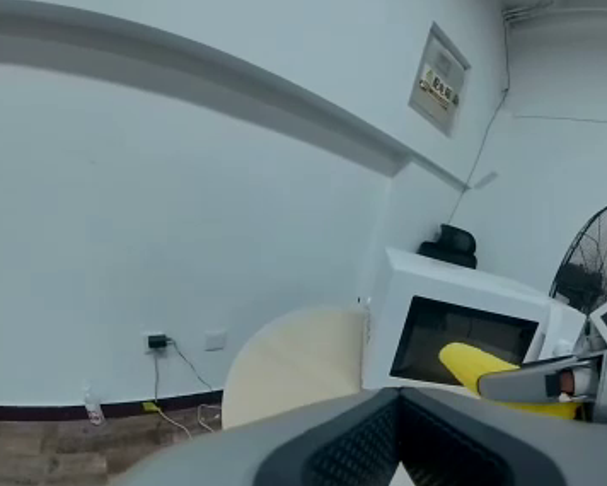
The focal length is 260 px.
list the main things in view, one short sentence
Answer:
I can see a white microwave, a black fan, a pale rounded tabletop, a wall panel and a plastic bottle on the floor.
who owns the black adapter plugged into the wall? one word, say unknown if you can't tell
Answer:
Unknown
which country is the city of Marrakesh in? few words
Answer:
It's in Morocco
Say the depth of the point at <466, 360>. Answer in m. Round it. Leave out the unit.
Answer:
0.22
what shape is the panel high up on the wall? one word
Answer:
Rectangular
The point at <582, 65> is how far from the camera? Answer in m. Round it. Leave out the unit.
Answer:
0.93
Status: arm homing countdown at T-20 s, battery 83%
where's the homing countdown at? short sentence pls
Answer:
The homing countdown is at T-20 s.
